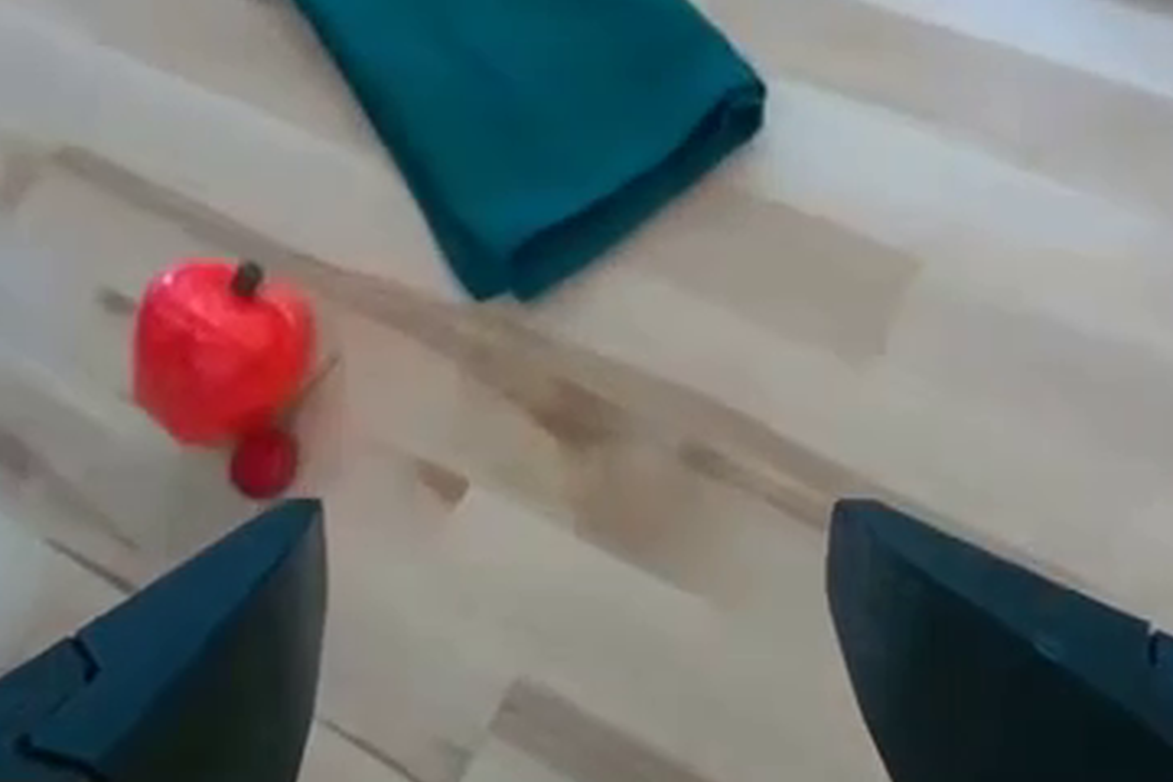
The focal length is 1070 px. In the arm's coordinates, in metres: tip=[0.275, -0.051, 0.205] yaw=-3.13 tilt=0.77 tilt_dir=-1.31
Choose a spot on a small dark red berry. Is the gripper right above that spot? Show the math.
Small dark red berry: at (262, 461)
Spot straight below the gripper: (714, 706)
Gap right in the image ≈ -0.138 m
Gap up in the image ≈ 0.076 m
Image right, in the arm's axes = (cos(yaw), sin(yaw)) = (cos(-3.13), sin(-3.13)) = (-1.000, -0.012)
Image up, in the arm's axes = (-sin(yaw), cos(yaw)) = (0.012, -1.000)
Move = gap right × image right + gap up × image up = -0.138 × (-1.000, -0.012) + 0.076 × (0.012, -1.000) = (0.139, -0.074) m
Target = tip + move = (0.275, -0.051) + (0.139, -0.074) = (0.414, -0.125) m
Distance to move = √(0.139² + (-0.074)²) = 0.157 m
Lined up (within 0.02 m)? 0.157 ≥ 0.02, so no
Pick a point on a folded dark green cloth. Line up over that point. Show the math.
Folded dark green cloth: at (487, 21)
Spot straight below the gripper: (714, 706)
Gap right in the image ≈ -0.067 m
Gap up in the image ≈ 0.245 m
Image right, in the arm's axes = (cos(yaw), sin(yaw)) = (cos(-3.13), sin(-3.13)) = (-1.000, -0.012)
Image up, in the arm's axes = (-sin(yaw), cos(yaw)) = (0.012, -1.000)
Move = gap right × image right + gap up × image up = -0.067 × (-1.000, -0.012) + 0.245 × (0.012, -1.000) = (0.070, -0.244) m
Target = tip + move = (0.275, -0.051) + (0.070, -0.244) = (0.345, -0.295) m
Distance to move = √(0.070² + (-0.244)²) = 0.254 m
Lined up already (within 0.02 m)? 0.254 ≥ 0.02, so no
